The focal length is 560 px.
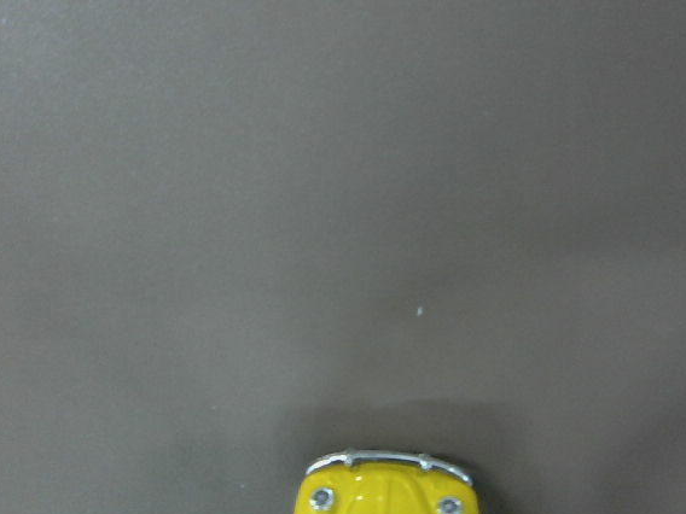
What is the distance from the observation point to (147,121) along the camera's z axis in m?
0.151

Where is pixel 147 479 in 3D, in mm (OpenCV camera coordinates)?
(-58, 66, 167)

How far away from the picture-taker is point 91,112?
153 mm

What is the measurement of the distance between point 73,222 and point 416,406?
10.8 centimetres

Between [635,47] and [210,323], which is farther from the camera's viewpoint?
[210,323]

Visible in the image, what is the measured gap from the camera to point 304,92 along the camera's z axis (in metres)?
0.144

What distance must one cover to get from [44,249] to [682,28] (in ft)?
0.574

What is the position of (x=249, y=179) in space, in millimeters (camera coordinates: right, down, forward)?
(-25, -21, 149)

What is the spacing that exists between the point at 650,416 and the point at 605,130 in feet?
0.247

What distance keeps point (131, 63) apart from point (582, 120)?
11.6cm

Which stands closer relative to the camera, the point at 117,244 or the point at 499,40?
the point at 499,40

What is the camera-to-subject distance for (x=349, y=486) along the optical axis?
0.141 m

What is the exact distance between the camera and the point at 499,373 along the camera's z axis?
14.8cm

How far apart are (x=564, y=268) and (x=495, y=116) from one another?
0.042m

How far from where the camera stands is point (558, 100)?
5.35 inches

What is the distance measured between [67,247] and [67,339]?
0.088 feet

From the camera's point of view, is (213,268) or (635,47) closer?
(635,47)

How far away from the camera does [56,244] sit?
0.160 metres

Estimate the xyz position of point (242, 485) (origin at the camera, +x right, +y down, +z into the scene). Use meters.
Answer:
(-0.029, 0.067, 0.163)

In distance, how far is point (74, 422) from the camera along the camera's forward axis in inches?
6.60

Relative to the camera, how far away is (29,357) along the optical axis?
166 mm
